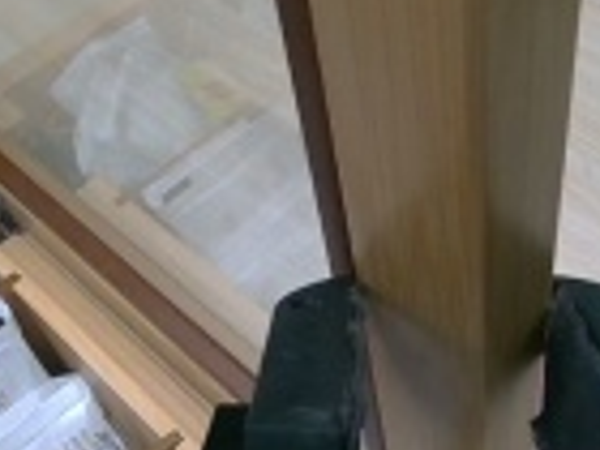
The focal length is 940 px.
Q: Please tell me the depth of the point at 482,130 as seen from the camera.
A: about 7.6cm
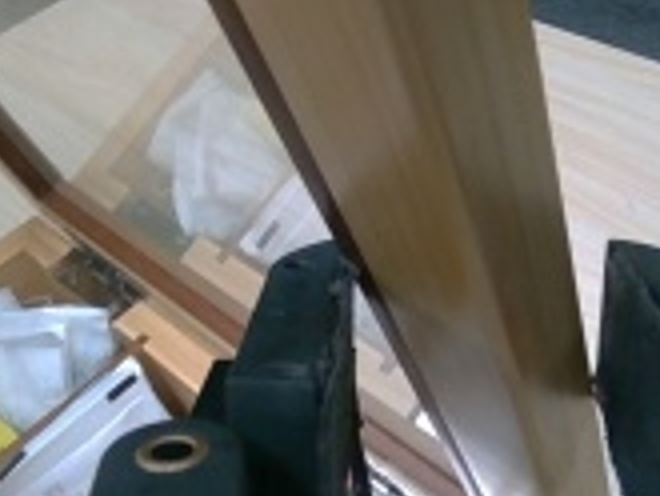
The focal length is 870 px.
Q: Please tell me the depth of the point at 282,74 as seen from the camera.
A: about 8.0cm
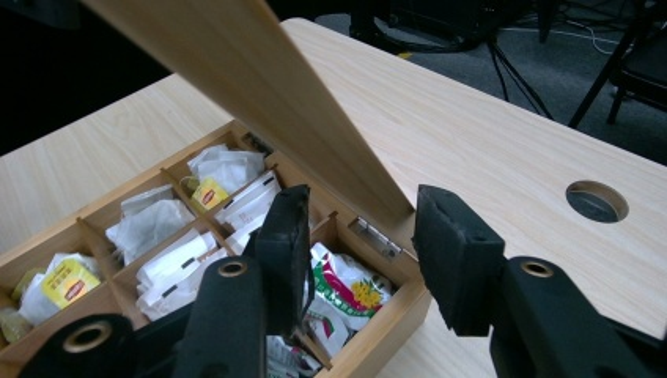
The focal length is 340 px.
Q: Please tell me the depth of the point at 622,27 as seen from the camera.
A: about 164.3cm
